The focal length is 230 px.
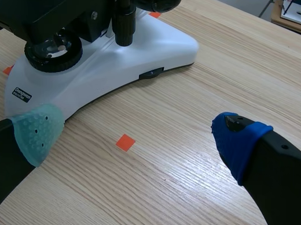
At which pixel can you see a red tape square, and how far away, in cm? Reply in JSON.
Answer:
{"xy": [125, 142], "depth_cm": 30.4}

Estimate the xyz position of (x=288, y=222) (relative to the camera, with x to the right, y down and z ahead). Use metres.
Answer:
(0.048, 0.038, 0.076)

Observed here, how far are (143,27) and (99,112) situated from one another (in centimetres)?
13.9

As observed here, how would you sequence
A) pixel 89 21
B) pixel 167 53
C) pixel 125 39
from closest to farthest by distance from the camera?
1. pixel 89 21
2. pixel 125 39
3. pixel 167 53

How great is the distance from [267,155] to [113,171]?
225 mm

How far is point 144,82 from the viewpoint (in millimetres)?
360

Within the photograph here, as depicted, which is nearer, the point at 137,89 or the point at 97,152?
the point at 97,152

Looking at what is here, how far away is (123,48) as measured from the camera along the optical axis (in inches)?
12.06

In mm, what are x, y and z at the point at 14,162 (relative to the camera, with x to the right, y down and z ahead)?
(-58, 21, 96)

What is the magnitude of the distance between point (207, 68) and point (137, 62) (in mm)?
138

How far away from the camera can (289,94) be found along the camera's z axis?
37.5 cm

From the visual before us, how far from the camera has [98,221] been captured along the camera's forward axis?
0.827 feet

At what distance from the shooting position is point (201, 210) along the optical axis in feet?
0.88

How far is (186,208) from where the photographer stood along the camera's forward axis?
0.27 meters

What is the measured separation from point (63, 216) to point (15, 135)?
195 millimetres

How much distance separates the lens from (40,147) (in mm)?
109

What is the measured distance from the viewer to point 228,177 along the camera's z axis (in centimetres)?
29.1

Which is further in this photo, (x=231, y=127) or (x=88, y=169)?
(x=88, y=169)
